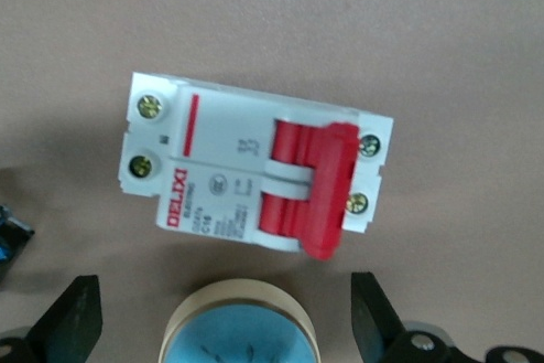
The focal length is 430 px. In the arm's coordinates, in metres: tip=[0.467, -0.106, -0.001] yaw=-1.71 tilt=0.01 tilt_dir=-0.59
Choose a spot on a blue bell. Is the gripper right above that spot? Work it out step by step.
Blue bell: pixel (239, 351)
Where the gripper would land: (226, 271)
Error right in the image ≈ 0.006 m
Error up in the image ≈ -0.014 m
Image right, in the arm's axes = (cos(yaw), sin(yaw)) = (cos(-1.71), sin(-1.71)) = (-0.139, -0.990)
Image up, in the arm's axes = (-sin(yaw), cos(yaw)) = (0.990, -0.139)
Move = error right × image right + error up × image up = 0.006 × (-0.139, -0.990) + (-0.014) × (0.990, -0.139) = (-0.015, -0.004) m
Target = tip + move = (0.467, -0.106) + (-0.015, -0.004) = (0.452, -0.110) m
Distance to move = √((-0.015)² + (-0.004)²) = 0.016 m
Lined up (within 0.02 m)? 0.016 < 0.02, so yes
